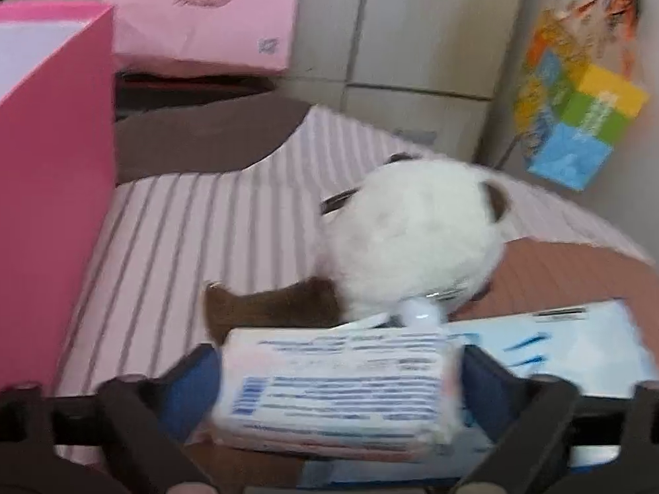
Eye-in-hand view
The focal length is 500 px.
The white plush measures 74 mm across.
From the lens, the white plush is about 187 mm away.
